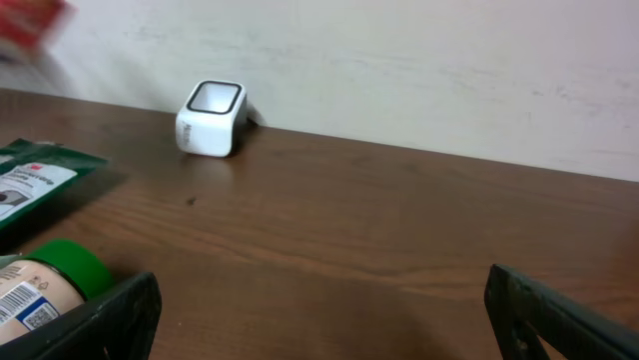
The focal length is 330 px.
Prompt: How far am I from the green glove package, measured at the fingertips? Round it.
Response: Estimated at 16 inches.

